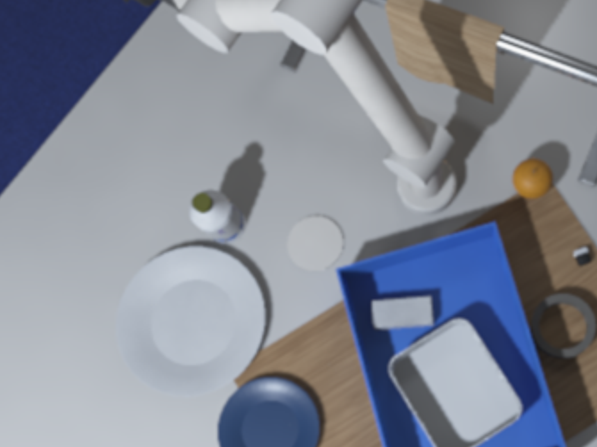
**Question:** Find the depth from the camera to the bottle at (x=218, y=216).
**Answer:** ~1.46 m

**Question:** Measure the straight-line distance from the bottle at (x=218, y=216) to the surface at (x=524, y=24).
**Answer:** ~0.62 m

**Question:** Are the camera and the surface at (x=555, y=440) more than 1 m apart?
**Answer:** Yes

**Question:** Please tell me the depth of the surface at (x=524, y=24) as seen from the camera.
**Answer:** ~1.56 m

